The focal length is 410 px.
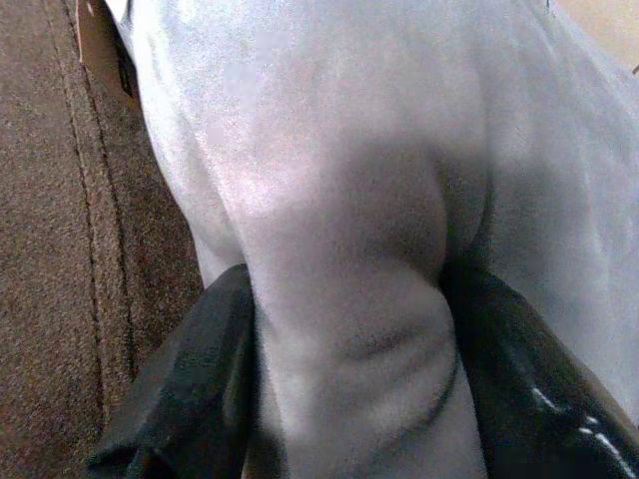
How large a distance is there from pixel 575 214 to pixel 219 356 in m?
0.095

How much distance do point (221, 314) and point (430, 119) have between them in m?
0.052

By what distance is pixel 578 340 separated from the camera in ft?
0.352

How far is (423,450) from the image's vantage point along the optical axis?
6.8 centimetres

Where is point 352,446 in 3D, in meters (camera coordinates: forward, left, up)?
(0.068, -0.005, -0.035)

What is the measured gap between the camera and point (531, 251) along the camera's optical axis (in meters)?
0.100

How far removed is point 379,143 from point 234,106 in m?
0.028

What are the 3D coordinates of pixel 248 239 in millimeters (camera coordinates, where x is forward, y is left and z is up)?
(74, 14, 0)

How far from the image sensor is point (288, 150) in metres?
0.071

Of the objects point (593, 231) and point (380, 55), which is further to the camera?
point (593, 231)

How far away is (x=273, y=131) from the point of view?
0.072 meters

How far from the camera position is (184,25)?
0.081 metres

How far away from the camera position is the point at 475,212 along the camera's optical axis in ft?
0.290

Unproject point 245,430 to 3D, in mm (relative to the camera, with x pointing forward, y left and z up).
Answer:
(73, 14, -34)

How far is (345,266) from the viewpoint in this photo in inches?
2.72

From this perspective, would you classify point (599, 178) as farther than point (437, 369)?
Yes

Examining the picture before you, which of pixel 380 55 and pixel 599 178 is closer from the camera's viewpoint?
pixel 380 55

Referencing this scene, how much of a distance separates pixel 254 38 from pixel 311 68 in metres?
0.013

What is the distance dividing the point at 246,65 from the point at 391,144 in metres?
0.031

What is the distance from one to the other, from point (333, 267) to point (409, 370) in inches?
0.88

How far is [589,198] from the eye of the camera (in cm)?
10.9
